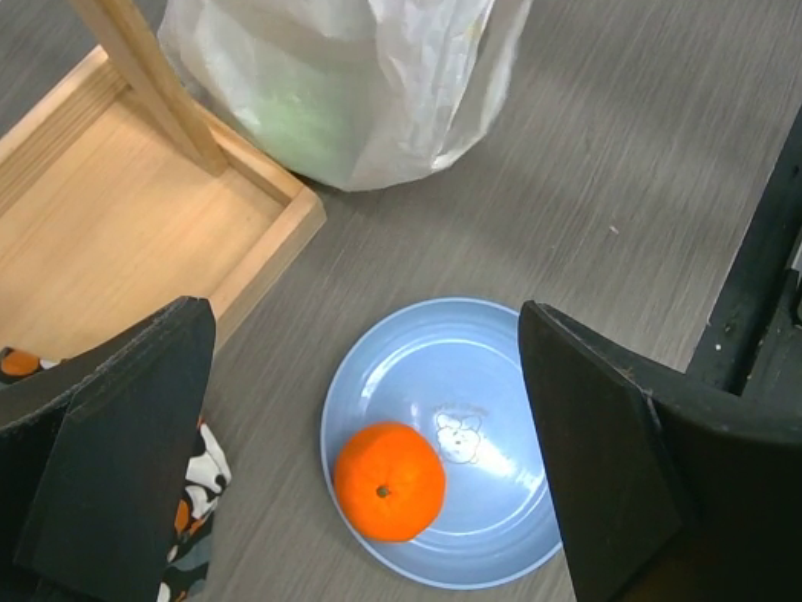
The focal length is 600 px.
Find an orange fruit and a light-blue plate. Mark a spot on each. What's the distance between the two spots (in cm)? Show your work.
Orange fruit: at (387, 472), depth ≈ 38.3 cm
Light-blue plate: at (435, 368), depth ≈ 46.3 cm
Difference across the image ≈ 6.2 cm
Depth difference = 46.3 − 38.3 = 8.0 cm
Total distance = √(difference across the image² + depth difference²) = √(6.2² + 8.0²) = 10.1 cm
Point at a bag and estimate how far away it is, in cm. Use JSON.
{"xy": [300, 16], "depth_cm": 35.0}
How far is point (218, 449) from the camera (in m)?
0.425
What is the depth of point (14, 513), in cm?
6.7
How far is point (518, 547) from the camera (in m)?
0.423
